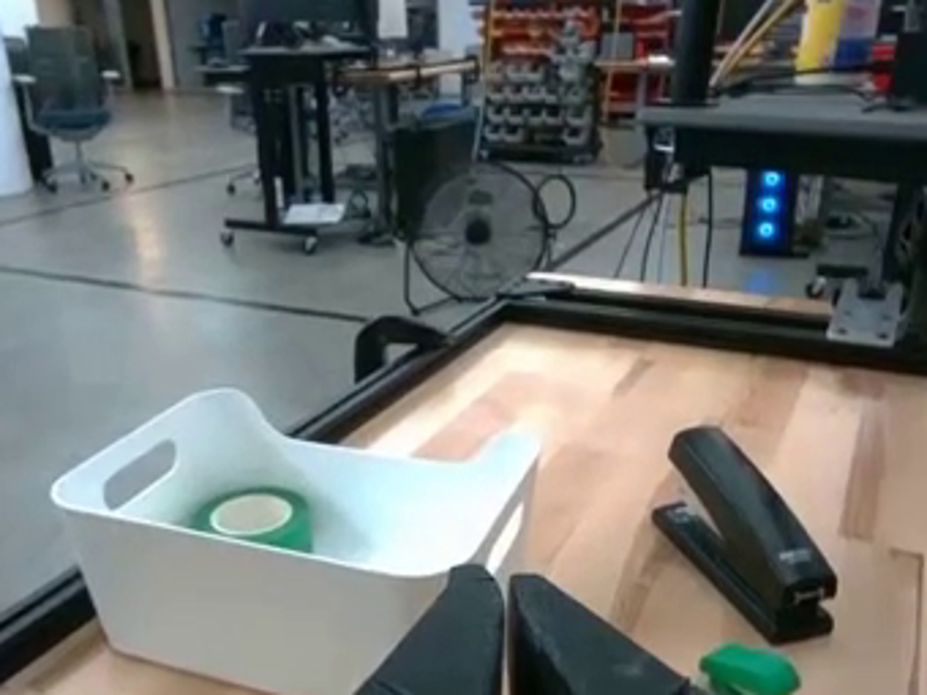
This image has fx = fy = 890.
**Can you estimate how long the black stapler seen at 737,532 is in cm? Reply in plain English.**
Lengthwise, the black stapler seen at 737,532 comes in at around 12.7 centimetres.

**Estimate the black stapler seen at 737,532's real width, not how big it looks in the image. I need it in cm. Reply in plain English.**
The true width of the black stapler seen at 737,532 is 5.1 centimetres.

**Would you say the white bin seen at 284,622 or the black stapler seen at 737,532 is farther from the camera? Reply in plain English.**
Given the white bin seen at 284,622 and the black stapler seen at 737,532, the farther one from the lens is the black stapler.

